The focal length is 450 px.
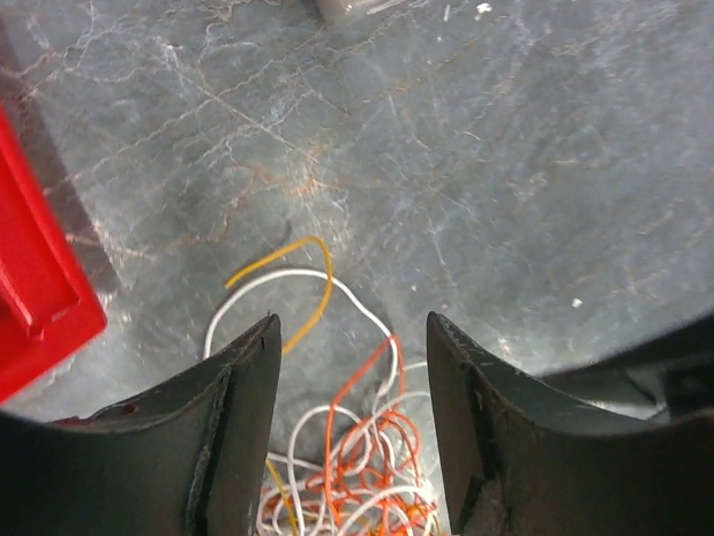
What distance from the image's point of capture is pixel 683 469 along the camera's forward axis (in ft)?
0.120

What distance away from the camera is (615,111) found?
29.0 cm

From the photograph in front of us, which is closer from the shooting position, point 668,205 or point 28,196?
point 28,196

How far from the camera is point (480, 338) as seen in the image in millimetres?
294

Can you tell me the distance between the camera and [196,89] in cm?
19.6

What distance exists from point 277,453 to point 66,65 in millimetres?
213

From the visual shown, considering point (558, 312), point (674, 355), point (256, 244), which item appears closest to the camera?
point (674, 355)

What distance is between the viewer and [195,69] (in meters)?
0.194

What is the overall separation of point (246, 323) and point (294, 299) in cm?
2.7

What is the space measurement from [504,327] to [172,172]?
0.221m

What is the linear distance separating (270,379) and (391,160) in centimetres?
14.9

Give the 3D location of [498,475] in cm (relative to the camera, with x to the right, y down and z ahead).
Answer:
(2.3, 3.4, 7.2)

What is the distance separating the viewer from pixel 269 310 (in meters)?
0.234

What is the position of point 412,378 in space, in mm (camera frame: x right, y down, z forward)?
(34, 69, 280)

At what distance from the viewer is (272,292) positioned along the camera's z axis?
0.761ft

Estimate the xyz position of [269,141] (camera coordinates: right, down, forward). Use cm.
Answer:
(-4.1, -6.0, 21.3)

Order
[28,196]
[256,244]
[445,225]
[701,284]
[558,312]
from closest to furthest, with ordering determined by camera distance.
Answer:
[28,196] < [256,244] < [445,225] < [558,312] < [701,284]

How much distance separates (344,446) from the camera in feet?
0.879

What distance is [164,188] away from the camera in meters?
0.201

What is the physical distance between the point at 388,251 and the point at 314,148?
70 mm

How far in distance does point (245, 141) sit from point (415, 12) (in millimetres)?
108

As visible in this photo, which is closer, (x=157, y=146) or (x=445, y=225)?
(x=157, y=146)

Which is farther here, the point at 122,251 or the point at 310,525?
the point at 310,525
